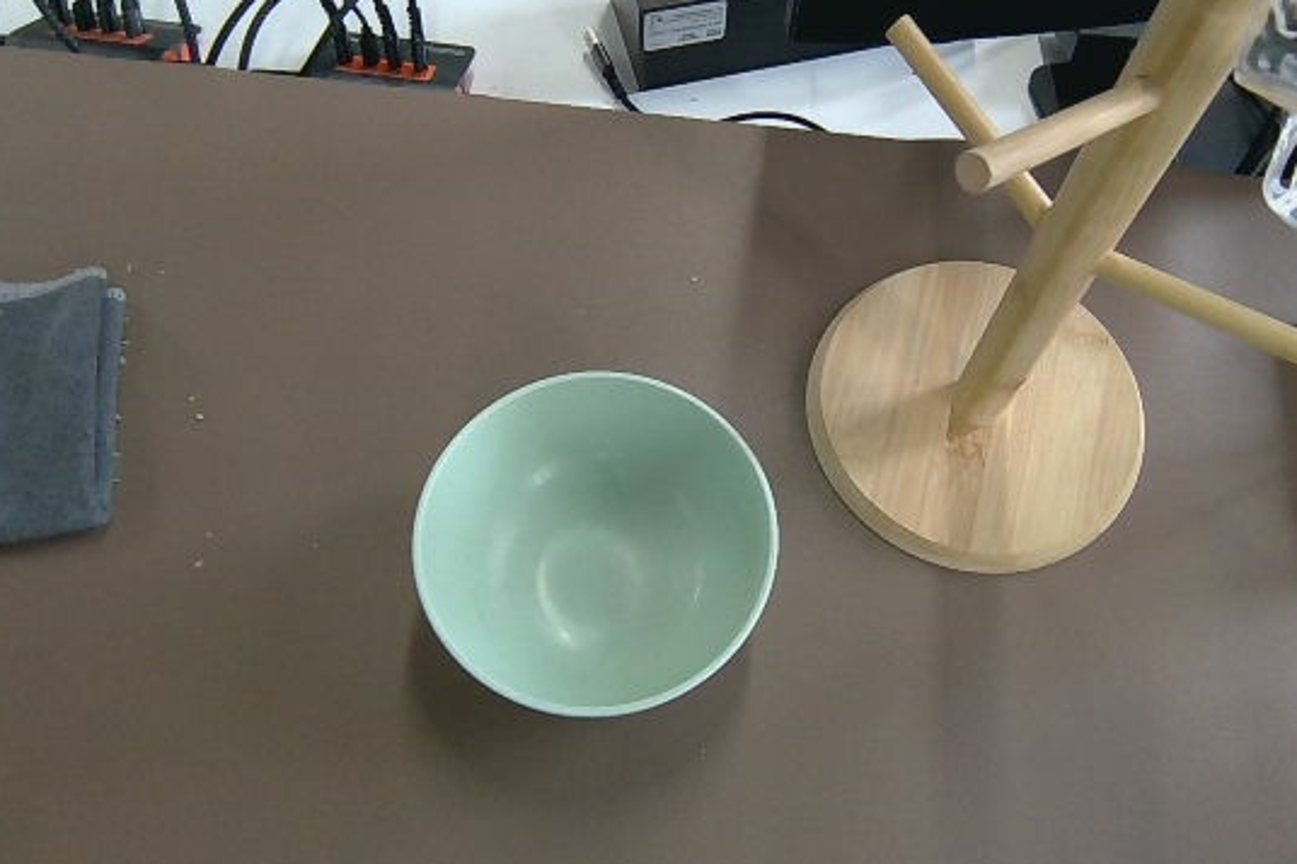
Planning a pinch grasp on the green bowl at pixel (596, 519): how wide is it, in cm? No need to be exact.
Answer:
Approximately 13 cm.
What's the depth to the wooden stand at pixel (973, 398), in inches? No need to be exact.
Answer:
About 18 in.
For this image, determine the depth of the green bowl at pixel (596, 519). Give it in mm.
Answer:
It's roughly 459 mm from the lens.
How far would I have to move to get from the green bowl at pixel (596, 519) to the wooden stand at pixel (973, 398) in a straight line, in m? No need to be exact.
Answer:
Just about 0.16 m.
